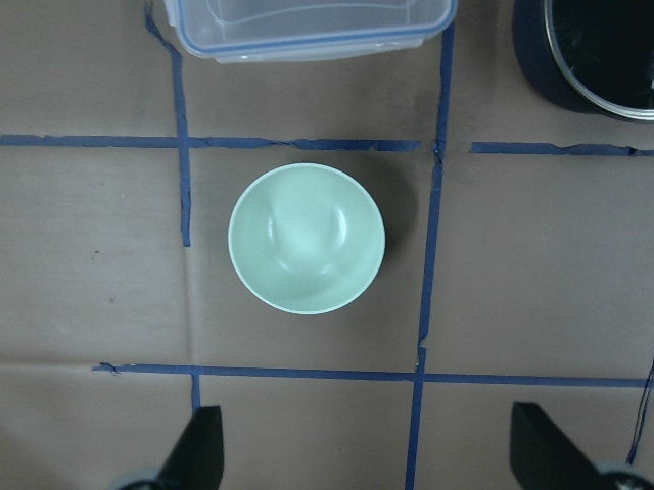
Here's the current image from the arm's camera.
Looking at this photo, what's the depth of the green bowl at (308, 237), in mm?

approx. 458 mm

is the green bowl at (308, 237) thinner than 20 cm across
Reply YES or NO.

YES

